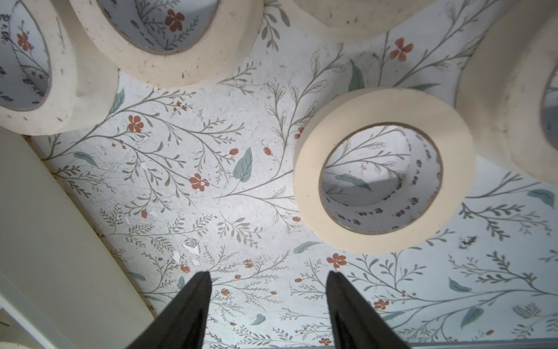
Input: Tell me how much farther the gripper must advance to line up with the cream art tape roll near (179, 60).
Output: About 0.077 meters.
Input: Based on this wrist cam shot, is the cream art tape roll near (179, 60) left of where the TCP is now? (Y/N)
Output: Y.
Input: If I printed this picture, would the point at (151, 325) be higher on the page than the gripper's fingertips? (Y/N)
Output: N.
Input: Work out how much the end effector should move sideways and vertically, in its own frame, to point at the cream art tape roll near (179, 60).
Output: Left 0.060 meters and up 0.091 meters.
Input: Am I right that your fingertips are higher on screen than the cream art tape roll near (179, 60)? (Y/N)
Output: N.
